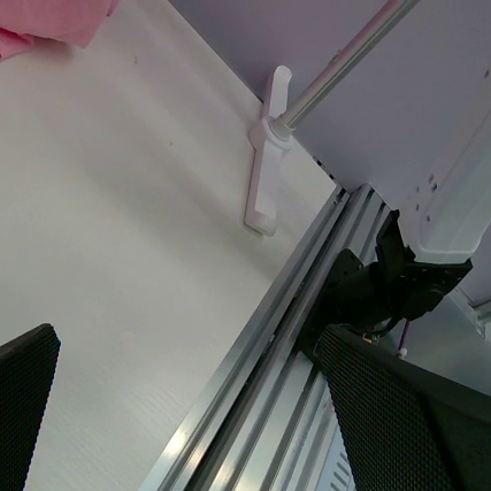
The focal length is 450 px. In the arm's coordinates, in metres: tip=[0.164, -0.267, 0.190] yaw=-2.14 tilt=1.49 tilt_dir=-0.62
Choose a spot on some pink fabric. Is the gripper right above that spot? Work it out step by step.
Pink fabric: at (2, 28)
Going straight down, the gripper lands at: (30, 450)
Gap right in the picture ~ -0.109 m
Gap up in the picture ~ 0.345 m
Picture right, in the arm's axes = (cos(yaw), sin(yaw)) = (cos(-2.14), sin(-2.14)) = (-0.539, -0.842)
Picture up, in the arm's axes = (-sin(yaw), cos(yaw)) = (0.842, -0.539)
Move = gap right * picture right + gap up * picture up = -0.109 * (-0.539, -0.842) + 0.345 * (0.842, -0.539) = (0.349, -0.094) m
Target = tip + move = (0.164, -0.267) + (0.349, -0.094) = (0.513, -0.361) m
Length of the move = sqrt(0.349**2 + (-0.094)**2) = 0.361 m
Lined up (within 0.02 m)? 0.361 >= 0.02, so no
